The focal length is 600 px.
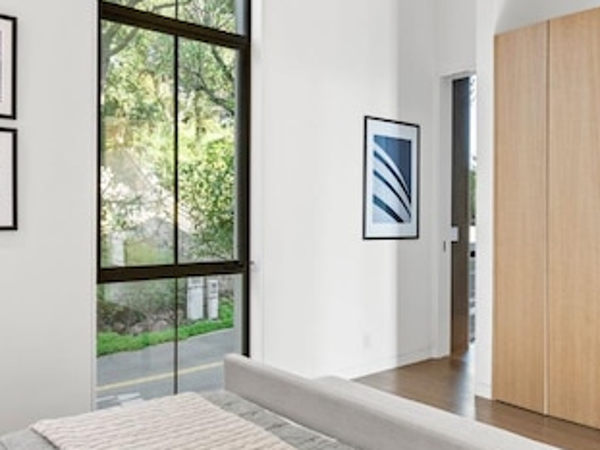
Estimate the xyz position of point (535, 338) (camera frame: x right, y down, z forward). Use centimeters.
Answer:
(143, 69, 364)

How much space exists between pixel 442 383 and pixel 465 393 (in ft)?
0.77

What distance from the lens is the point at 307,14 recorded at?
13.3 feet

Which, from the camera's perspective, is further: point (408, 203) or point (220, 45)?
point (408, 203)

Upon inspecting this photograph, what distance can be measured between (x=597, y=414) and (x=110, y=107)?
3179 millimetres

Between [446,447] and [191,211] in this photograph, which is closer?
[446,447]

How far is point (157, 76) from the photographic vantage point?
3.48m

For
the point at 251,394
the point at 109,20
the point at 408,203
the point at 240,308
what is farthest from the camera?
the point at 408,203

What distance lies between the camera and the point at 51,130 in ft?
9.47

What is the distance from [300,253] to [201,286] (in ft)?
2.39

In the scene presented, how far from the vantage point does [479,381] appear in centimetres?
399

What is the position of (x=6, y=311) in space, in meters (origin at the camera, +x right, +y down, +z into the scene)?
(-1.34, 0.40, 2.76)

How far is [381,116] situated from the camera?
4.56 meters

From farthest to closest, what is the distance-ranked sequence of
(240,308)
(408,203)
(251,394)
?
(408,203) → (240,308) → (251,394)

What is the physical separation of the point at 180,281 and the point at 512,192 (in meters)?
2.13

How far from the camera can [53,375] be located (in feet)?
9.51

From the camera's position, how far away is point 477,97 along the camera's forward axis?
13.1 feet

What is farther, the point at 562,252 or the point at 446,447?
the point at 562,252

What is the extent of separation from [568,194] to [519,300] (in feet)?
2.38

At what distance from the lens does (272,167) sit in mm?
3862

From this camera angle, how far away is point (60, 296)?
2.93m

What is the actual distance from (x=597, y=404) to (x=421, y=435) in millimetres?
2290

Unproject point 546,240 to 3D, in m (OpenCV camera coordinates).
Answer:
(1.48, 0.09, 3.58)
